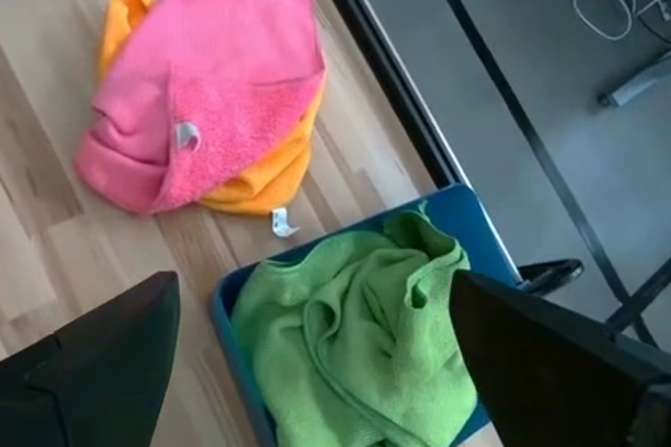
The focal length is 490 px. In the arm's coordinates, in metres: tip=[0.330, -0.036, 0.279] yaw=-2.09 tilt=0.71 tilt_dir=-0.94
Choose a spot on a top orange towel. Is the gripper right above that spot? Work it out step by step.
Top orange towel: at (260, 189)
Spot straight below the gripper: (160, 332)
Offset right in the picture: about 0.072 m
Offset up in the picture: about 0.117 m
Picture right, in the arm's axes = (cos(yaw), sin(yaw)) = (cos(-2.09), sin(-2.09)) = (-0.496, -0.868)
Picture up, in the arm's axes = (-sin(yaw), cos(yaw)) = (0.868, -0.496)
Move = offset right * picture right + offset up * picture up = 0.072 * (-0.496, -0.868) + 0.117 * (0.868, -0.496) = (0.066, -0.121) m
Target = tip + move = (0.330, -0.036) + (0.066, -0.121) = (0.396, -0.157) m
Distance to move = sqrt(0.066^2 + (-0.121)^2) = 0.138 m
Lined up (within 0.02 m)? 0.138 >= 0.02, so no
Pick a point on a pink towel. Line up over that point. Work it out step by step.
Pink towel: at (207, 91)
Spot straight below the gripper: (160, 332)
Offset right in the picture: about 0.017 m
Offset up in the picture: about 0.181 m
Picture right, in the arm's axes = (cos(yaw), sin(yaw)) = (cos(-2.09), sin(-2.09)) = (-0.496, -0.868)
Picture up, in the arm's axes = (-sin(yaw), cos(yaw)) = (0.868, -0.496)
Move = offset right * picture right + offset up * picture up = 0.017 * (-0.496, -0.868) + 0.181 * (0.868, -0.496) = (0.149, -0.105) m
Target = tip + move = (0.330, -0.036) + (0.149, -0.105) = (0.479, -0.141) m
Distance to move = sqrt(0.149^2 + (-0.105)^2) = 0.182 m
Lined up before the move (within 0.02 m)? 0.182 >= 0.02, so no
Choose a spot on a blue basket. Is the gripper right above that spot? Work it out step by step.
Blue basket: at (452, 206)
Spot straight below the gripper: (160, 332)
Offset right in the picture: about 0.240 m
Offset up in the picture: about 0.111 m
Picture right, in the arm's axes = (cos(yaw), sin(yaw)) = (cos(-2.09), sin(-2.09)) = (-0.496, -0.868)
Picture up, in the arm's axes = (-sin(yaw), cos(yaw)) = (0.868, -0.496)
Move = offset right * picture right + offset up * picture up = 0.240 * (-0.496, -0.868) + 0.111 * (0.868, -0.496) = (-0.023, -0.263) m
Target = tip + move = (0.330, -0.036) + (-0.023, -0.263) = (0.307, -0.299) m
Distance to move = sqrt((-0.023)^2 + (-0.263)^2) = 0.264 m
Lined up (within 0.02 m)? 0.264 >= 0.02, so no
